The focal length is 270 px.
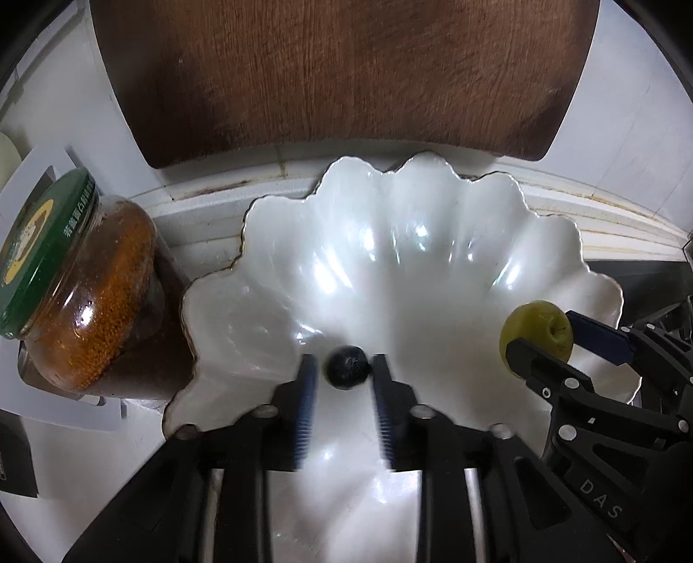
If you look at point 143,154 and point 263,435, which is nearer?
point 263,435

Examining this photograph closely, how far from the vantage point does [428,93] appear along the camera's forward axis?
10.3cm

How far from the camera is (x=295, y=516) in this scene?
0.325 feet

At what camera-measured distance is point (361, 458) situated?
5.33 inches

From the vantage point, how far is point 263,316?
0.475 ft

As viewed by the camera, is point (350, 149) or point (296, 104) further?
point (350, 149)

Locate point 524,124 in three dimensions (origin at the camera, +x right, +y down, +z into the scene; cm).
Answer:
(11.0, -10.3, 10.8)

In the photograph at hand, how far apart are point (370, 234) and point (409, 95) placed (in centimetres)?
9.7

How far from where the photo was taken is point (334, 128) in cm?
12.3

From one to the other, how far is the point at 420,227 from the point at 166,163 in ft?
0.59

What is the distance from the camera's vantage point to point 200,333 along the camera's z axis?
0.372 feet

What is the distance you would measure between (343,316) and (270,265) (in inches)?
2.26

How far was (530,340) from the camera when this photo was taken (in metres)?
0.12

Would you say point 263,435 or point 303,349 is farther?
point 303,349

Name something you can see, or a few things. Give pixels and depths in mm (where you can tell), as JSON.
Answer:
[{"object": "white scalloped bowl", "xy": [412, 243], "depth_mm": 189}, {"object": "glass jar", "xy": [87, 295]}, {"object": "apple", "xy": [535, 325], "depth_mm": 116}, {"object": "small dark round berry", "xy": [349, 368], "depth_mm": 116}, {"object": "wooden cutting board", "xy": [347, 74], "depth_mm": 95}]

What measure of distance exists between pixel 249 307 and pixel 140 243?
0.07 metres

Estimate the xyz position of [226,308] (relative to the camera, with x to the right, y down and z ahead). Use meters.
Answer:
(-0.059, 0.007, 0.126)

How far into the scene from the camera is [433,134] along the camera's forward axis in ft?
0.41
